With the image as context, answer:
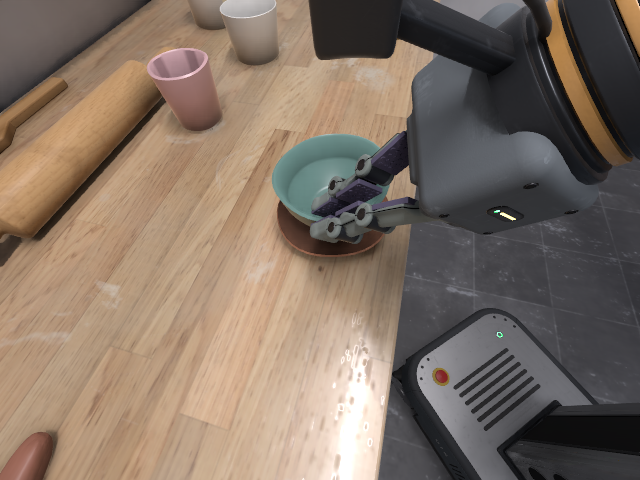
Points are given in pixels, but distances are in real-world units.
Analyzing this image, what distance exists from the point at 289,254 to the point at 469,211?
0.639 feet

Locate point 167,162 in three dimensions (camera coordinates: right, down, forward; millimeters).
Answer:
(-193, -98, 362)

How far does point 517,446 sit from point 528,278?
748 millimetres

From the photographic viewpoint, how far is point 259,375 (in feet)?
0.75

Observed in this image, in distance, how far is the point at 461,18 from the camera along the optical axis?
0.09 meters

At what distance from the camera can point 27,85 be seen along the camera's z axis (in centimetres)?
46.8

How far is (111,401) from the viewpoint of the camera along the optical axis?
8.79 inches

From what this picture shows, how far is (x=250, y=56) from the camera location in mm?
460

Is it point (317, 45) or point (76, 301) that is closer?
point (317, 45)

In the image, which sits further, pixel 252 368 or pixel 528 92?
pixel 252 368

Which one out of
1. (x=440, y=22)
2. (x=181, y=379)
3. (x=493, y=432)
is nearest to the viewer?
(x=440, y=22)

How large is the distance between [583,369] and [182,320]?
1.38 meters

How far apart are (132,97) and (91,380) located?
1.101ft

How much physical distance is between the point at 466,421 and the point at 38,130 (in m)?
1.07

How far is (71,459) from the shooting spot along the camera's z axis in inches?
8.07

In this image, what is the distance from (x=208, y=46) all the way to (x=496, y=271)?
1304mm

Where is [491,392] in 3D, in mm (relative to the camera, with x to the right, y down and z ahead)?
(474, 421, 791)

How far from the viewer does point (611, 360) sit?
1044 mm

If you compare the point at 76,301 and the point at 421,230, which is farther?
the point at 421,230

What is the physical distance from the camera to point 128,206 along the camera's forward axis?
32.7 centimetres

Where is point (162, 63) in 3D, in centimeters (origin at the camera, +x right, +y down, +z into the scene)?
(-19.7, -22.1, 35.8)

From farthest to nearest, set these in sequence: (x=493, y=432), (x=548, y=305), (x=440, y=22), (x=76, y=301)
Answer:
1. (x=548, y=305)
2. (x=493, y=432)
3. (x=76, y=301)
4. (x=440, y=22)

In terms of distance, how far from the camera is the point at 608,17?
0.243 feet
